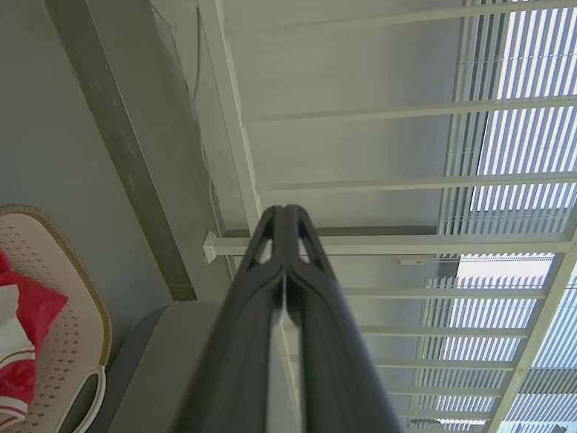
In camera coordinates, pixel (467,216) has a depth of 105.6 cm.
The depth offset of pixel (494,63) relative to pixel (22,78) is 30.6 cm.
Straight-line distance, pixel (65,406) to pixel (503,264): 113.5 cm.
The distance between the camera and pixel (541,259) comes out to 107.6 cm.
The distance between the camera and pixel (535,401) comes out to 161.5 cm.
Along the camera's viewing axis, pixel (65,406) is 46.6 cm out.
